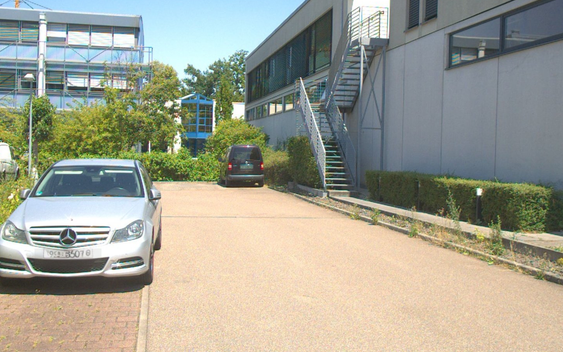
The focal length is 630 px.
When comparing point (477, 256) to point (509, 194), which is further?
point (509, 194)

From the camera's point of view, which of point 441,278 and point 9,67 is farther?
point 9,67

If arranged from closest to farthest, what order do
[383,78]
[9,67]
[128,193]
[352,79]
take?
[128,193] → [383,78] → [352,79] → [9,67]

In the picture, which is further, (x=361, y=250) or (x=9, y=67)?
(x=9, y=67)

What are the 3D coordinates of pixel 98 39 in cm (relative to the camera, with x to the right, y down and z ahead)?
(-1408, -999, 4741)

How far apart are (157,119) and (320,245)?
82.9ft

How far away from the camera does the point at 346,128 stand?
27.0 m

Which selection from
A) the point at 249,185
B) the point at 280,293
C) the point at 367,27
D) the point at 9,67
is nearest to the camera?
the point at 280,293

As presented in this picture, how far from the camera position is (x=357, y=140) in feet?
83.5

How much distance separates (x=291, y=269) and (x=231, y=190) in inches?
700

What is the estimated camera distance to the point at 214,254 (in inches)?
390

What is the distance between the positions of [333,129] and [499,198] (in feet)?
54.4

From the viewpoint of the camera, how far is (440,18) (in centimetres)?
1815

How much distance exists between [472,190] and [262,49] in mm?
36219

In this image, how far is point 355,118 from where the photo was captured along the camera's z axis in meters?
25.7

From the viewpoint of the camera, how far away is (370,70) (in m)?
23.9

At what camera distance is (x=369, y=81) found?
24068 millimetres

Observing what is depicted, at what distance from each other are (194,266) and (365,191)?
46.6 ft

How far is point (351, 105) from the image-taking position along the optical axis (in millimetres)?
25941

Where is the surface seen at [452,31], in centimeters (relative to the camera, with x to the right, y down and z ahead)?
(476, -382, 1755)

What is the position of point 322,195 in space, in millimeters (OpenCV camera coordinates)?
(1396, 622, 21646)

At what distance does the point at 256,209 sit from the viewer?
18579mm

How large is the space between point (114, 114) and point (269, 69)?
56.6 ft
